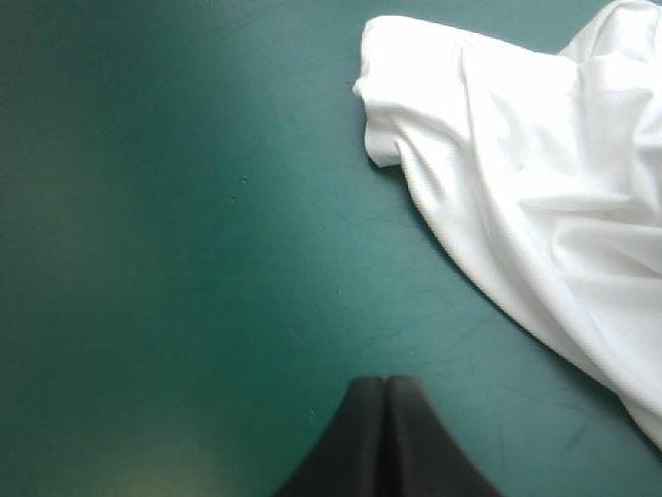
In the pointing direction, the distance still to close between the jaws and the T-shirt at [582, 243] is two hundred twenty-four millimetres.
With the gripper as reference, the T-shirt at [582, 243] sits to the right.
